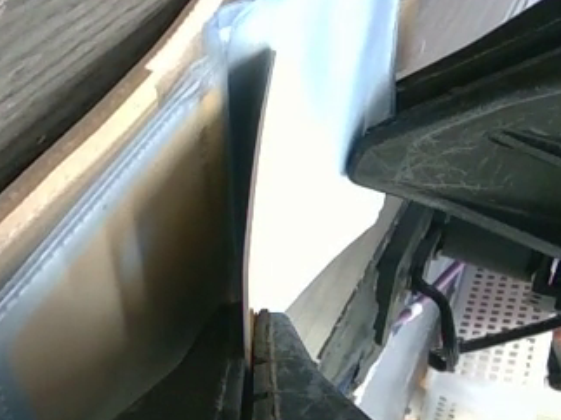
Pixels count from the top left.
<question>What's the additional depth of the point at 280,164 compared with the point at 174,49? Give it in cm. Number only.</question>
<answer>4.8</answer>
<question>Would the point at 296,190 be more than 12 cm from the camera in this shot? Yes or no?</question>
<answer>yes</answer>
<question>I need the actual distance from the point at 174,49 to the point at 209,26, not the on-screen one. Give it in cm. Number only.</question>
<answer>1.1</answer>
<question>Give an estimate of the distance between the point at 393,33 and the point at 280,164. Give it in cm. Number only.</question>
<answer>5.3</answer>
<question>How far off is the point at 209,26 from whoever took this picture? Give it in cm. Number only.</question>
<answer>12.1</answer>
